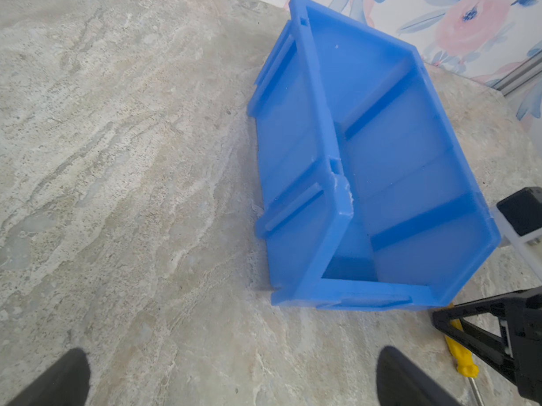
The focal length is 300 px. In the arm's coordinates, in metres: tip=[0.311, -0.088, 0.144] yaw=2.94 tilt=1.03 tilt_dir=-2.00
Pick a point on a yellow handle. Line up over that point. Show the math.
Yellow handle: pixel (468, 369)
Spot straight below the gripper: (160, 372)
Error right in the image ~ 0.304 m
Error up in the image ~ 0.002 m
Image right, in the arm's axes = (cos(yaw), sin(yaw)) = (cos(2.94), sin(2.94)) = (-0.980, 0.200)
Image up, in the arm's axes = (-sin(yaw), cos(yaw)) = (-0.200, -0.980)
Move = error right * image right + error up * image up = 0.304 * (-0.980, 0.200) + 0.002 * (-0.200, -0.980) = (-0.298, 0.059) m
New position = tip + move = (0.311, -0.088) + (-0.298, 0.059) = (0.013, -0.029) m
Length of the move = sqrt((-0.298)**2 + 0.059**2) = 0.304 m
Lined up already (within 0.02 m)? 0.304 >= 0.02, so no
